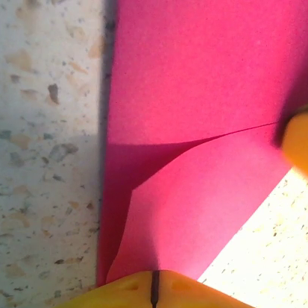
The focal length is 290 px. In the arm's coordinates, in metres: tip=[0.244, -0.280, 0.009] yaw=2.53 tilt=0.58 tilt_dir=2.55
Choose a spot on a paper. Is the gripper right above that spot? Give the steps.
Paper: pixel (225, 90)
Going straight down, the gripper lands at: (152, 282)
Error right in the picture ≈ 0.022 m
Error up in the picture ≈ 0.059 m
Picture right, in the arm's axes = (cos(yaw), sin(yaw)) = (cos(2.53), sin(2.53)) = (-0.819, 0.574)
Picture up, in the arm's axes = (-sin(yaw), cos(yaw)) = (-0.574, -0.819)
Move = error right × picture right + error up × picture up = 0.022 × (-0.819, 0.574) + 0.059 × (-0.574, -0.819) = (-0.052, -0.036) m
New position = tip + move = (0.244, -0.280) + (-0.052, -0.036) = (0.192, -0.316) m
Length of the move = √((-0.052)² + (-0.036)²) = 0.063 m
Lined up (within 0.02 m)? 0.063 ≥ 0.02, so no
